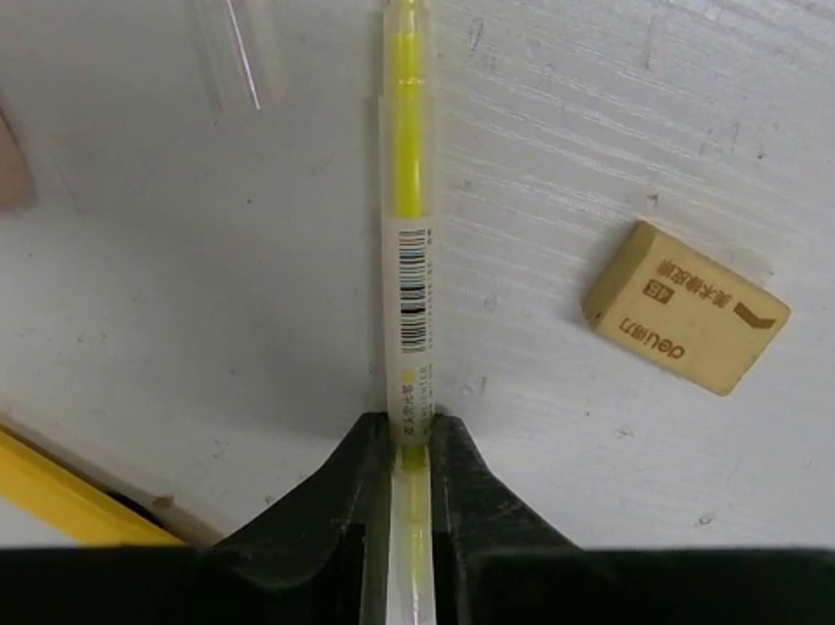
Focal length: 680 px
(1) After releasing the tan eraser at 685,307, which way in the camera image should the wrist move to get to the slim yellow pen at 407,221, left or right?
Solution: left
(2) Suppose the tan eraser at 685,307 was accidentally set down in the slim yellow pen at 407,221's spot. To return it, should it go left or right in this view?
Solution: right
